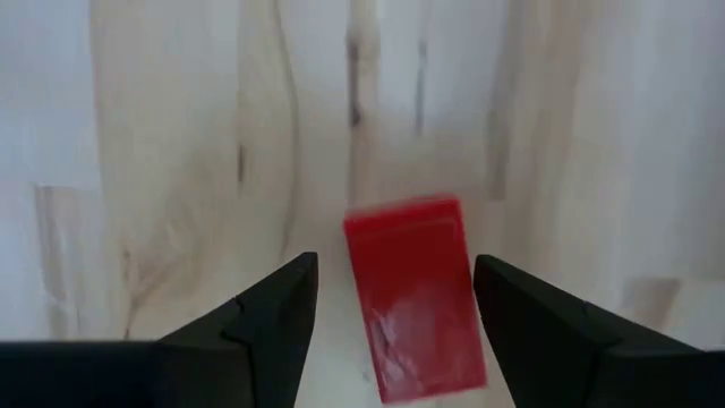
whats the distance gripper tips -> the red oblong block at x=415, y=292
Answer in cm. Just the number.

0.9

